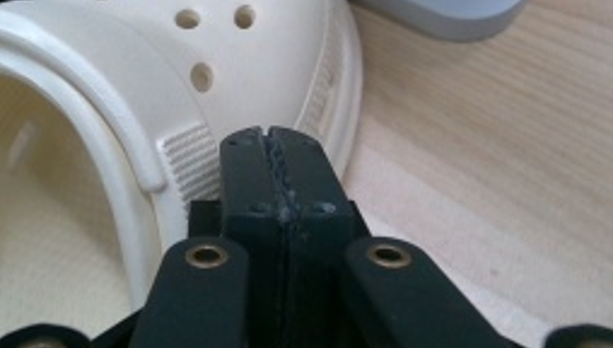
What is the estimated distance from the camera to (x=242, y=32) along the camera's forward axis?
0.138 m

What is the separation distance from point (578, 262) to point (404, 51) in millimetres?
89

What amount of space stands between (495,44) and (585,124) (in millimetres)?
40

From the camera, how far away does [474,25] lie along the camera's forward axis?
19.3 centimetres

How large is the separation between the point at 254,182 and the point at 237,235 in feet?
0.041

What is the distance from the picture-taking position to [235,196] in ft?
0.272

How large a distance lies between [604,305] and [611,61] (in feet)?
0.274

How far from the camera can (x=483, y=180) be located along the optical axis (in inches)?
7.10

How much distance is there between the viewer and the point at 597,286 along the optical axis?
6.53 inches

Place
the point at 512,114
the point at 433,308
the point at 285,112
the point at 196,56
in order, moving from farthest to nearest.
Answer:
the point at 512,114 > the point at 285,112 > the point at 196,56 > the point at 433,308

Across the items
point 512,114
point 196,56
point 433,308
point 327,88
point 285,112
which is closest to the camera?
point 433,308

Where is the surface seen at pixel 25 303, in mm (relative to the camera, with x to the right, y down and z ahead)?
(-90, 42, 158)

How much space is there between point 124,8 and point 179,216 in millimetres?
63

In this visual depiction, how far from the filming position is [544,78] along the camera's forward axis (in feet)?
0.635

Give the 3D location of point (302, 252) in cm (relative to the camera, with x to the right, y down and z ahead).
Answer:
(-0.1, 1.1, 7.9)

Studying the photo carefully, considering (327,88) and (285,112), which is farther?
(327,88)

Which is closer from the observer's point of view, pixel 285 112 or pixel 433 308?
pixel 433 308

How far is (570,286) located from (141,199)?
131 millimetres

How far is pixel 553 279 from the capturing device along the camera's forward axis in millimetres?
167

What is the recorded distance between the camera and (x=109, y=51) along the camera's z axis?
0.091 meters

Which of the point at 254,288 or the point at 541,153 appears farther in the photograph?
the point at 541,153

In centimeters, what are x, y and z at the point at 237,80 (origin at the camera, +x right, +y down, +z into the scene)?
(-1.8, -2.3, 13.0)

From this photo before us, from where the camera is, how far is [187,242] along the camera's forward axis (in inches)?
2.89
